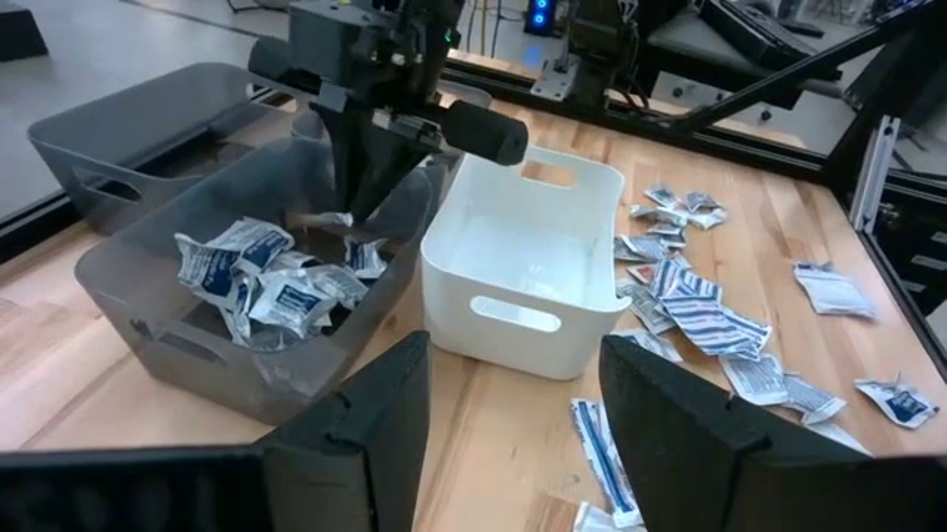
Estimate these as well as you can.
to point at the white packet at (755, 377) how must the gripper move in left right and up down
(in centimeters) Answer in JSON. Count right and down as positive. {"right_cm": 20.2, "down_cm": 14.7}
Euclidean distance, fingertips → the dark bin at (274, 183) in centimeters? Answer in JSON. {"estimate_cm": 34.0}
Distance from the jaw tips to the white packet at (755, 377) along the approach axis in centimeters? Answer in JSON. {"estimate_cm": 21.9}
